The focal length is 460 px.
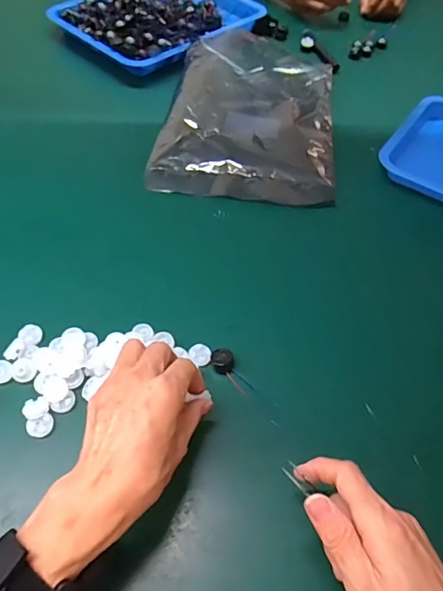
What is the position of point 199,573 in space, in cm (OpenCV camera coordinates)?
(-1.6, 20.2, 33.1)

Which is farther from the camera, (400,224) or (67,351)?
(400,224)

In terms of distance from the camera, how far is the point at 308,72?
76.1cm

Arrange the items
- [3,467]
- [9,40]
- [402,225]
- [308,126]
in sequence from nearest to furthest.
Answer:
[3,467]
[402,225]
[308,126]
[9,40]

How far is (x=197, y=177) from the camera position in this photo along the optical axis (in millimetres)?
596

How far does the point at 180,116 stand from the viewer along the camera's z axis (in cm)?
66.1

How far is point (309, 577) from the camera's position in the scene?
32.9cm

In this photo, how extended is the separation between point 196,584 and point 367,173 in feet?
1.725

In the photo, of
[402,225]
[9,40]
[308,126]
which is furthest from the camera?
[9,40]

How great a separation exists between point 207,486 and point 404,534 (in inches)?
6.16

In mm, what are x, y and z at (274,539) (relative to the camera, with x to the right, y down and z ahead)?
(40, 185, 346)

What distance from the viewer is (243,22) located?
866mm

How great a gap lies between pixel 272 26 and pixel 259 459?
826mm

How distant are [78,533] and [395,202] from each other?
51.6cm

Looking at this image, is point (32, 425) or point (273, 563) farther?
point (32, 425)

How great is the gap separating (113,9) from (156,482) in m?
0.790

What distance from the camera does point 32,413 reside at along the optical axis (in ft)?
1.274

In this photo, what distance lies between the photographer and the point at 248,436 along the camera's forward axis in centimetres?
39.4

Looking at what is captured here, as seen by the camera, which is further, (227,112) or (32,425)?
(227,112)

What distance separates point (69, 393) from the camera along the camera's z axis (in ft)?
1.323

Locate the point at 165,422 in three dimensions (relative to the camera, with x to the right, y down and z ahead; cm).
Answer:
(-3.7, 8.3, 29.9)

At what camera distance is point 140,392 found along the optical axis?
0.303 meters
